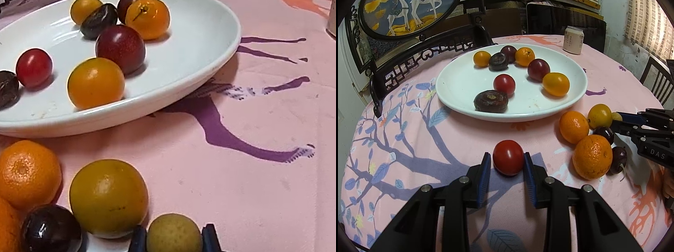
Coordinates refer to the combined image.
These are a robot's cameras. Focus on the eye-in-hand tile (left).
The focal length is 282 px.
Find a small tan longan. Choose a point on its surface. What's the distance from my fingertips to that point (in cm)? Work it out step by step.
Where the fingertips would meet: pixel (177, 240), depth ~ 12.9 cm
Small tan longan: pixel (173, 240), depth ~ 11.0 cm
Ahead = object depth - fingertip depth = 11.0 - 12.9 = -1.9 cm
Right of the fingertips ~ -0.1 cm
Down from the fingertips ~ -0.5 cm
Total distance = sqrt(ahead**2 + right**2 + down**2) = sqrt((-1.9)**2 + (-0.1)**2 + (-0.5)**2) = 2.0 cm
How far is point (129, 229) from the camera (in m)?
0.121
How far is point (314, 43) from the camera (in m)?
0.252
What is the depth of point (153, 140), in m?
0.171
